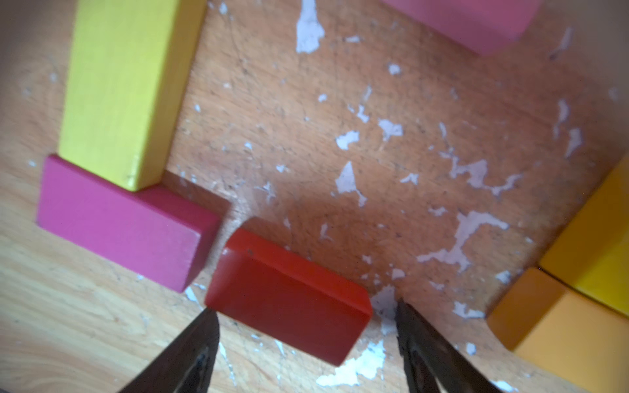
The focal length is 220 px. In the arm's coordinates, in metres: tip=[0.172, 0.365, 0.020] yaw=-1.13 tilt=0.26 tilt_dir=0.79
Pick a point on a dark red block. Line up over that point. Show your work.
Dark red block: pixel (290, 296)
Spot straight below the gripper: (309, 317)
Error right in the picture: about -0.007 m
Error up in the picture: about 0.016 m
Picture right, in the arm's axes = (cos(yaw), sin(yaw)) = (cos(-1.13), sin(-1.13)) = (0.427, -0.904)
Picture up, in the arm's axes = (-sin(yaw), cos(yaw)) = (0.904, 0.427)
Move = error right * picture right + error up * picture up = -0.007 * (0.427, -0.904) + 0.016 * (0.904, 0.427) = (0.011, 0.013) m
Target = tip + move = (0.172, 0.365) + (0.011, 0.013) = (0.183, 0.378) m
Length of the move = sqrt(0.011^2 + 0.013^2) = 0.017 m
Lined up before moving (within 0.02 m)? 0.017 < 0.02, so yes
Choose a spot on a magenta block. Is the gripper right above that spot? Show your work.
Magenta block: pixel (126, 220)
Spot straight below the gripper: (309, 317)
Error right in the picture: about -0.065 m
Error up in the picture: about 0.042 m
Picture right, in the arm's axes = (cos(yaw), sin(yaw)) = (cos(-1.13), sin(-1.13)) = (0.427, -0.904)
Picture up, in the arm's axes = (-sin(yaw), cos(yaw)) = (0.904, 0.427)
Move = error right * picture right + error up * picture up = -0.065 * (0.427, -0.904) + 0.042 * (0.904, 0.427) = (0.010, 0.077) m
Target = tip + move = (0.172, 0.365) + (0.010, 0.077) = (0.182, 0.442) m
Length of the move = sqrt(0.010^2 + 0.077^2) = 0.078 m
Lined up (within 0.02 m)? 0.078 >= 0.02, so no
